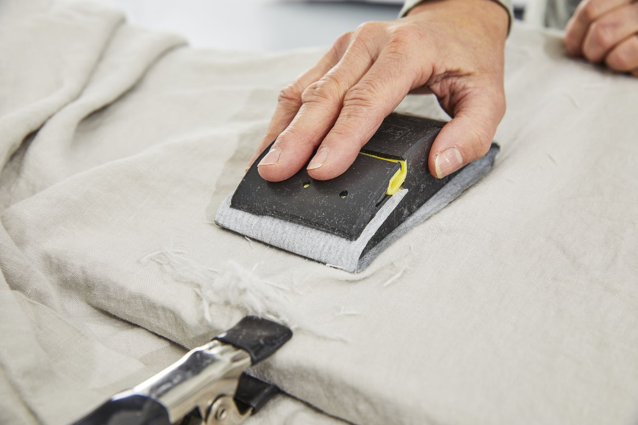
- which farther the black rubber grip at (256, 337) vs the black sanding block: The black sanding block
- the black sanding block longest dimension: 13 cm
